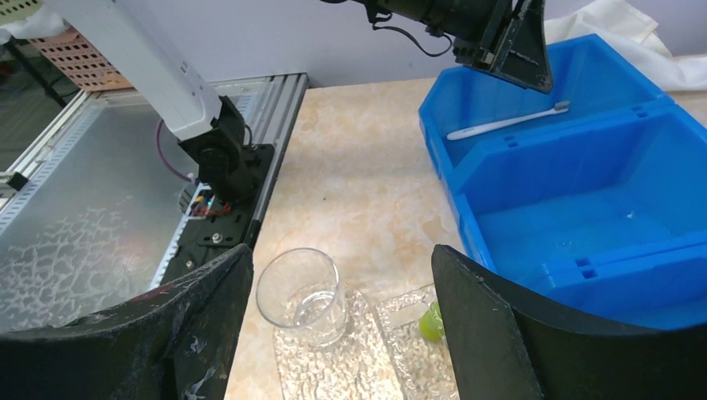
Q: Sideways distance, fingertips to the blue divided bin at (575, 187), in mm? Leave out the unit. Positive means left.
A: -276
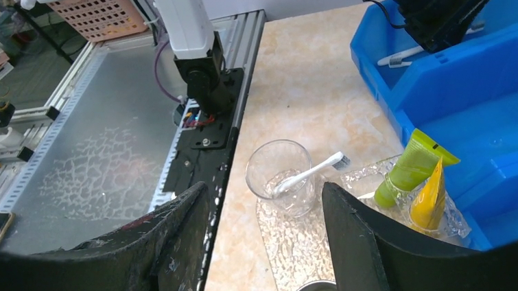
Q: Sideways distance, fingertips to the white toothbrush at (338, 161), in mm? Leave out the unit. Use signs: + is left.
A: -63
